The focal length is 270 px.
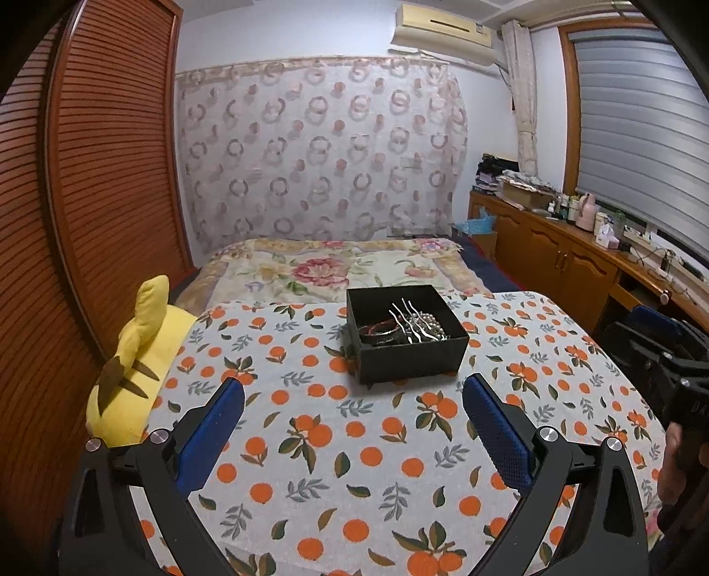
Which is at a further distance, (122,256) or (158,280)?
(122,256)

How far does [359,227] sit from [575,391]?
6.796ft

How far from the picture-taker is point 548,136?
1.44 meters

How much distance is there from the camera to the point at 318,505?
18.4cm

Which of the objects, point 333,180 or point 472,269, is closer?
point 472,269

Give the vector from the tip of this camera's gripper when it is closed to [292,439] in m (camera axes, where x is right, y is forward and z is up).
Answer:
(-0.061, 0.111, -0.102)

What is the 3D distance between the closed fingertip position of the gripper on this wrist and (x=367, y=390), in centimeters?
18.2

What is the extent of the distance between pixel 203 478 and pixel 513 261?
6.693 feet

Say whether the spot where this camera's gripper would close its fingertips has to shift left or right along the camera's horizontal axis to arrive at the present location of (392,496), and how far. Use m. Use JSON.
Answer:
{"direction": "right", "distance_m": 0.033}

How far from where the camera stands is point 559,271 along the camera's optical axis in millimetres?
1266

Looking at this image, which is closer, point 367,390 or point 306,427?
point 306,427

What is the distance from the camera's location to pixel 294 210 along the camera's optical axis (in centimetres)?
202.8

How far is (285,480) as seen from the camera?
0.20 meters

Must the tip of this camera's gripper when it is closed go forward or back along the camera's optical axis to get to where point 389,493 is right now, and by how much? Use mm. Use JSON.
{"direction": "forward", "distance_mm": 64}

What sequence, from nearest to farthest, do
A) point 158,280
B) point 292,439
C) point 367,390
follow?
point 292,439, point 367,390, point 158,280

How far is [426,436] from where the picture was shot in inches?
9.65

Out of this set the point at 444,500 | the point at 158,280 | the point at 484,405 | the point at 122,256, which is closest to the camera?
the point at 484,405

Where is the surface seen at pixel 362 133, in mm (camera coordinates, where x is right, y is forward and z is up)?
(63, 1794, 1284)

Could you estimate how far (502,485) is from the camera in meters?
0.19

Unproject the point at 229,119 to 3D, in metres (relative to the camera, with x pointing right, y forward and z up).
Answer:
(-0.941, 1.563, 1.374)

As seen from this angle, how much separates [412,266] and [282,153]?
53.08 inches

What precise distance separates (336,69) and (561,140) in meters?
1.78

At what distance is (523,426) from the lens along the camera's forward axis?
0.07 meters

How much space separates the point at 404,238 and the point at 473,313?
1.93m

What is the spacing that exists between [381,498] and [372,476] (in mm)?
25

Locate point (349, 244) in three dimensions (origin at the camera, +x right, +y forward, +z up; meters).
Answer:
(-0.027, 1.462, 0.310)

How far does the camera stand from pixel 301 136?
1.75 m
